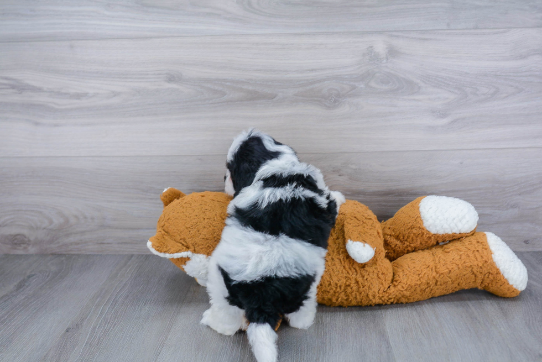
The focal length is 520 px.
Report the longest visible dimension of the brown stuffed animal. 52.0 centimetres
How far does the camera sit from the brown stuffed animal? 70.2 centimetres
